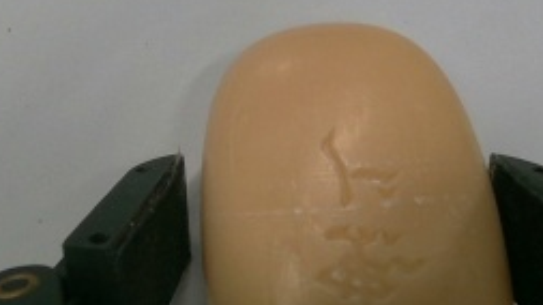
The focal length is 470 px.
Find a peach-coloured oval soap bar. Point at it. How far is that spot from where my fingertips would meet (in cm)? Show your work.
Where the fingertips would meet: at (325, 190), depth ~ 11.4 cm
Peach-coloured oval soap bar: at (357, 260), depth ~ 7.4 cm
Ahead = object depth - fingertip depth = 7.4 - 11.4 = -4.0 cm
Right of the fingertips ~ 0.2 cm
Down from the fingertips ~ 0.9 cm
Straight-line distance = sqrt(ahead**2 + right**2 + down**2) = sqrt((-4.0)**2 + 0.2**2 + 0.9**2) = 4.1 cm
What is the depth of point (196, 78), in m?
0.12
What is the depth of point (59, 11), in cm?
12.3
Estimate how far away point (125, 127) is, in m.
0.11
